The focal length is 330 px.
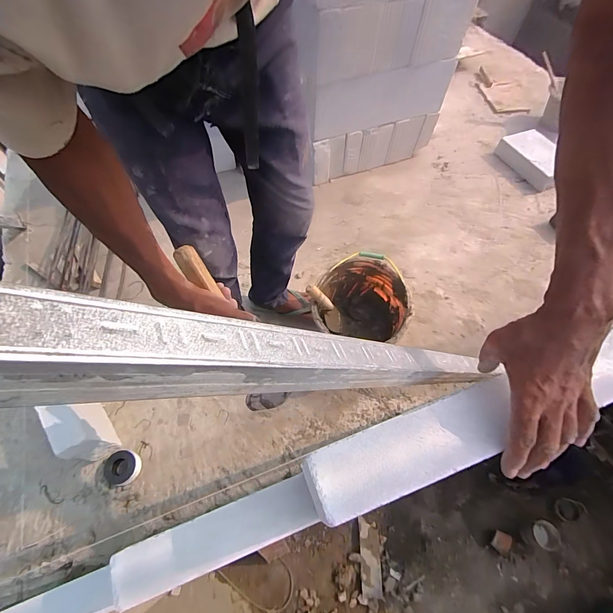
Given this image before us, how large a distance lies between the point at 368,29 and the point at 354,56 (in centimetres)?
7.5

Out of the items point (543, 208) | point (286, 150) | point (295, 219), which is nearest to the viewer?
point (286, 150)

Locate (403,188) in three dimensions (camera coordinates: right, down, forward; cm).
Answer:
(42.8, -51.7, 148.7)

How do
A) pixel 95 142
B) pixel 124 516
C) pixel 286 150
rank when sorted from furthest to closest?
1. pixel 124 516
2. pixel 286 150
3. pixel 95 142

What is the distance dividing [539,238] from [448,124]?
0.825m

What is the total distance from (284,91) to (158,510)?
3.331 feet

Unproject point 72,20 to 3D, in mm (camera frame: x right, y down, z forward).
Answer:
(-128, -156, 182)

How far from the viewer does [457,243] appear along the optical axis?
1352 mm

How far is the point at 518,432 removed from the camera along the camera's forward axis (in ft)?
1.118

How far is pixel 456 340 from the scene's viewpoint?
111.1 centimetres

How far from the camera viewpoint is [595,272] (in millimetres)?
307

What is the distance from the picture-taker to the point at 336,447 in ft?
1.188

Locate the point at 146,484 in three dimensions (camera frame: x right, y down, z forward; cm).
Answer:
(-44.9, 50.0, 88.2)

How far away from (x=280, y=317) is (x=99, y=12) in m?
0.933

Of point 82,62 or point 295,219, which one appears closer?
point 82,62

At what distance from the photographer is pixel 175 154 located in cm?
52.2

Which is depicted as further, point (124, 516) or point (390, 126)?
point (390, 126)

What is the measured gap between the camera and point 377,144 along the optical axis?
145.0 cm

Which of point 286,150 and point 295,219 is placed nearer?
point 286,150

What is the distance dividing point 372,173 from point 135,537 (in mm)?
1574

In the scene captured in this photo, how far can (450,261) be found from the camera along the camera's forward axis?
129.8cm

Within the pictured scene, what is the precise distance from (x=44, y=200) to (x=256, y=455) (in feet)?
4.471

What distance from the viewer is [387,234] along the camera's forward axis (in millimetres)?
1353
